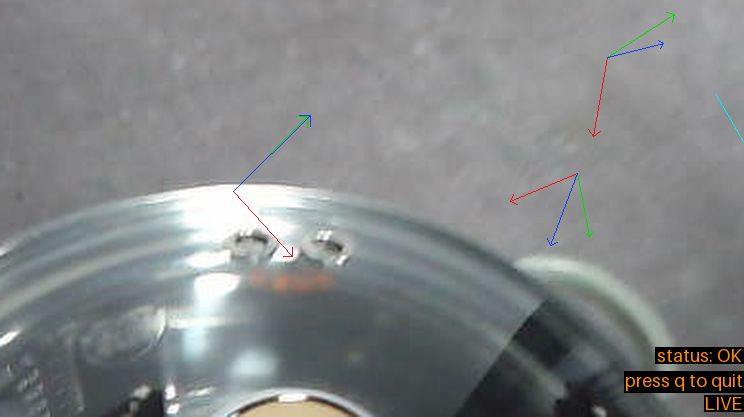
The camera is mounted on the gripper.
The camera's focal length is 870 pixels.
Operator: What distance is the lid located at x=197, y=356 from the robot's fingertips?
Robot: 0.158 meters.
